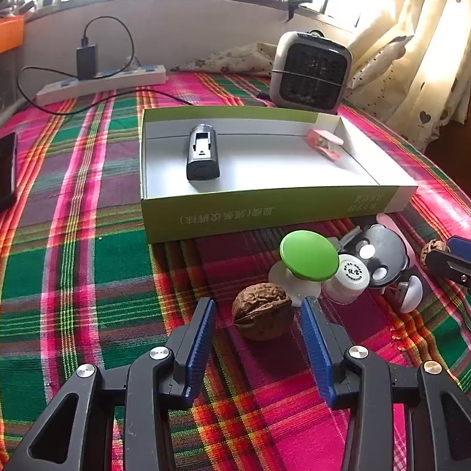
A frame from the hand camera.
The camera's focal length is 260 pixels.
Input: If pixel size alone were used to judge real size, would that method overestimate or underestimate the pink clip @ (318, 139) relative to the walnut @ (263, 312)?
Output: Underestimate.
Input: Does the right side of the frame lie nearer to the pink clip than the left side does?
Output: Yes.
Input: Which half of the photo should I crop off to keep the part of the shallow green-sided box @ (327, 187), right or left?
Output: Left.
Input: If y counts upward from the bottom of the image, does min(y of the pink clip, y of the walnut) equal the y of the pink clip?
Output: No.
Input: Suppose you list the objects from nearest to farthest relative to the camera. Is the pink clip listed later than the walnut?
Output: Yes.
